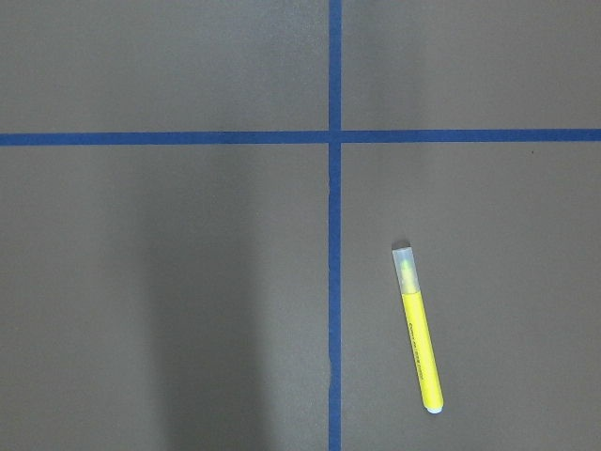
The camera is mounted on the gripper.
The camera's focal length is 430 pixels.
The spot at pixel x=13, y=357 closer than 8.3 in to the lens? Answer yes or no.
No.
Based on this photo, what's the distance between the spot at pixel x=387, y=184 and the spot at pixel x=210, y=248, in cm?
15.5
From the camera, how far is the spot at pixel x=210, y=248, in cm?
35.9
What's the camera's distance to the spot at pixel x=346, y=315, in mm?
359
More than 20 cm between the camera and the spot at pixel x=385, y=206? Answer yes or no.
Yes.
